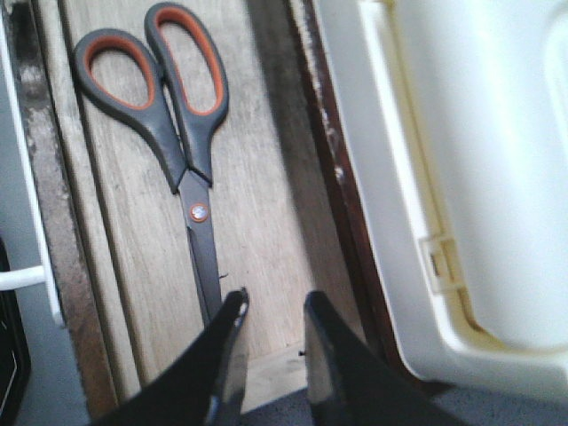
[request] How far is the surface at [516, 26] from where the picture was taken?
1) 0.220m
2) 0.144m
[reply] 2
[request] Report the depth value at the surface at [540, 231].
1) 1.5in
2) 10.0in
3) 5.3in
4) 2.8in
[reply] 3
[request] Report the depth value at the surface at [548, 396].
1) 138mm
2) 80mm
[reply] 1
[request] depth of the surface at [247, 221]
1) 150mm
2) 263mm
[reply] 2
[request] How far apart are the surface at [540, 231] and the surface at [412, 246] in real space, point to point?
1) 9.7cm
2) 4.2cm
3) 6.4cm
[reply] 2
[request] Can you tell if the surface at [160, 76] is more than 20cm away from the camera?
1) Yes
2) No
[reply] 1
